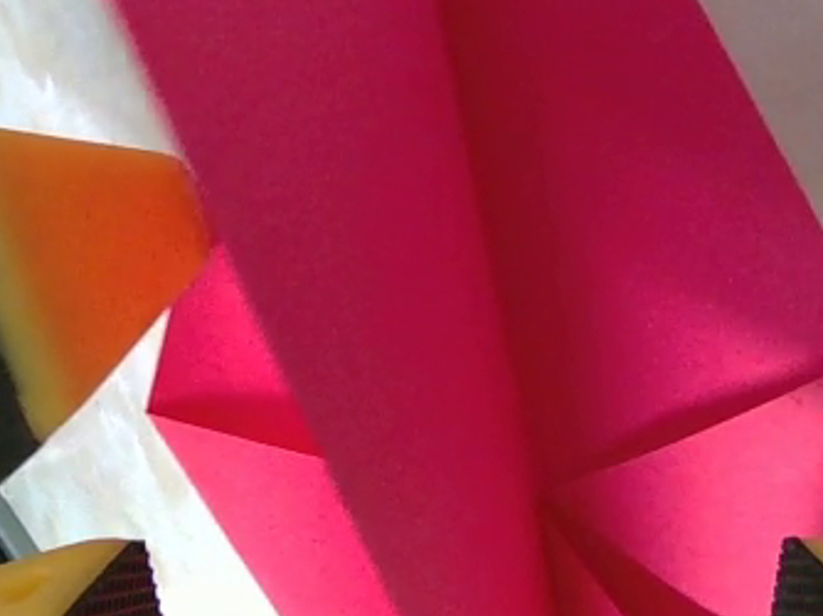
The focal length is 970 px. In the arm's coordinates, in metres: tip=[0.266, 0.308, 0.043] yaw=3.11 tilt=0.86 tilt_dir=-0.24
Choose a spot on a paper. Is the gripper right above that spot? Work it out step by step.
Paper: pixel (486, 232)
Where the gripper would land: (658, 474)
Offset right in the picture ≈ -0.027 m
Offset up in the picture ≈ 0.023 m
Picture right, in the arm's axes = (cos(yaw), sin(yaw)) = (cos(3.11), sin(3.11)) = (-1.000, 0.032)
Picture up, in the arm's axes = (-sin(yaw), cos(yaw)) = (-0.032, -1.000)
Move = offset right × picture right + offset up × picture up = -0.027 × (-1.000, 0.032) + 0.023 × (-0.032, -1.000) = (0.026, -0.024) m
Goal = tip + move = (0.266, 0.308) + (0.026, -0.024) = (0.292, 0.284) m
Length of the move = √(0.026² + (-0.024)²) = 0.035 m
Lined up (within 0.02 m)? 0.035 ≥ 0.02, so no
